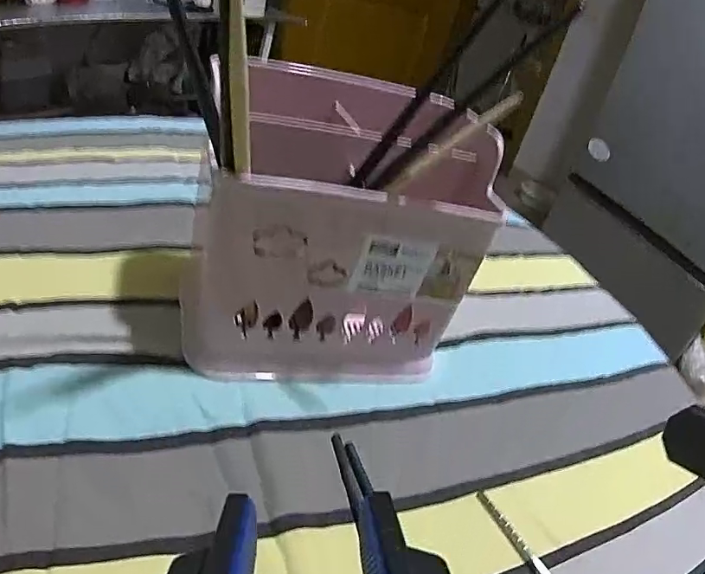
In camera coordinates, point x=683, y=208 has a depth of 1.033 meters.
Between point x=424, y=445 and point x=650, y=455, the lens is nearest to point x=424, y=445.
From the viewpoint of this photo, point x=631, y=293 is 1.163 meters away.
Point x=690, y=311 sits 1.055 meters from the camera.
